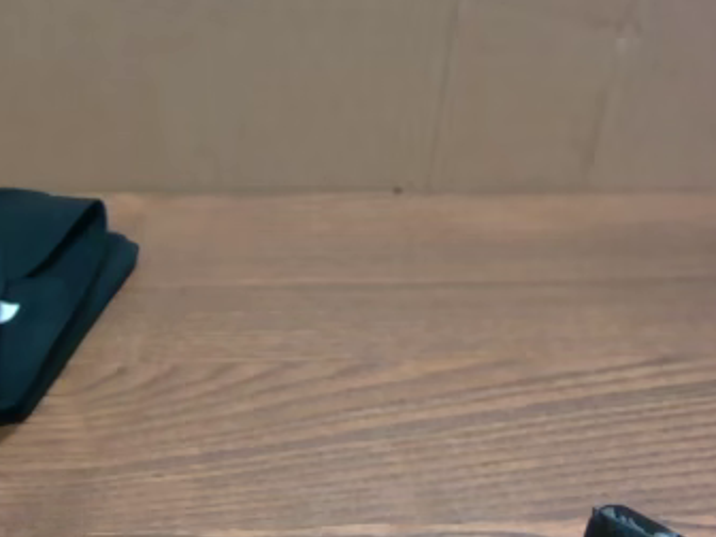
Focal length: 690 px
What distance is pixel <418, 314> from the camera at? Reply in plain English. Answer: Approximately 46.4 centimeters.
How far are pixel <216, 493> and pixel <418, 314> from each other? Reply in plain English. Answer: That's roughly 20.0 centimeters.
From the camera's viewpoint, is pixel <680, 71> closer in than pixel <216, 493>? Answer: no
